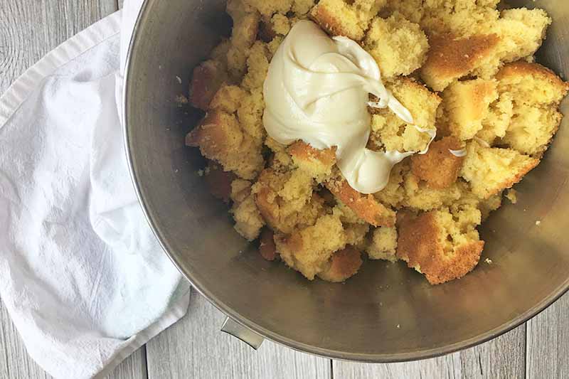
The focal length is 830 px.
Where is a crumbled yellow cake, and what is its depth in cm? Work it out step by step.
Pixel: (494, 168)
Edge pixels: (461, 172), (537, 164)
Size in the image = √((537 - 461)² + (172 - 164)²) = 76 px
Actual size ≈ 3.8 cm
Distance = focal length × actual size / size in the image = 830 × 3.8 / 76 = 41.5 cm
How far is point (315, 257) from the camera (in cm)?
41.0
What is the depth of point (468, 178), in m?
0.42
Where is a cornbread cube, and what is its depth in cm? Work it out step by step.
Pixel: (439, 244)
Edge pixels: (399, 232), (479, 257)
Size in the image = √((479 - 399)² + (257 - 232)²) = 84 px
Actual size ≈ 4.1 cm
Distance = focal length × actual size / size in the image = 830 × 4.1 / 84 = 40.5 cm
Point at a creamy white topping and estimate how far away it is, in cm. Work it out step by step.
Pixel: (331, 103)
Edge pixels: (284, 39), (387, 183)
Size in the image = √((387 - 284)² + (183 - 39)²) = 177 px
Actual size ≈ 8.5 cm
Distance = focal length × actual size / size in the image = 830 × 8.5 / 177 = 39.9 cm
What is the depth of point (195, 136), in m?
0.41
